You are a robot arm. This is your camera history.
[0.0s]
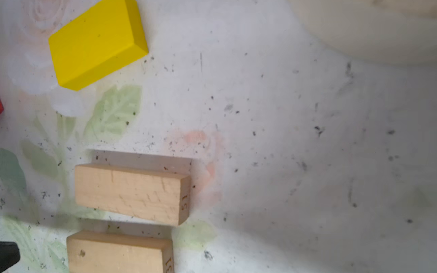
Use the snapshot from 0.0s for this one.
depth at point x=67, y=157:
6.0 inches
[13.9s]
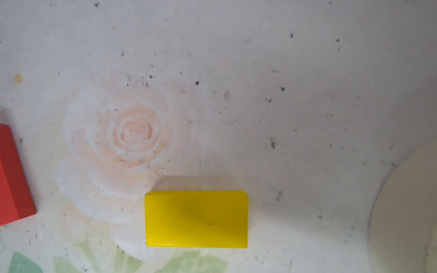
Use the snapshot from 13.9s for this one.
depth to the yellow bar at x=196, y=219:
5.0 inches
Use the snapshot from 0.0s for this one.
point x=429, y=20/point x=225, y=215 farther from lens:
Point x=225, y=215
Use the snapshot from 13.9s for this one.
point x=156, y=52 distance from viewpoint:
5.8 inches
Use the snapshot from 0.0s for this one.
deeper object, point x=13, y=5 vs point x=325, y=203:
Point x=13, y=5
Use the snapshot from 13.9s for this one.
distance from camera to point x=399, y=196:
5.3 inches
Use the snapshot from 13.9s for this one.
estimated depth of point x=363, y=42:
6.0 inches
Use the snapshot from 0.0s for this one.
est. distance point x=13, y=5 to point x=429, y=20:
9.5 inches
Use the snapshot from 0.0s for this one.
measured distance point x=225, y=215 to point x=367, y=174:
2.7 inches
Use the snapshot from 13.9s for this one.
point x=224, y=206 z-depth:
5.0 inches
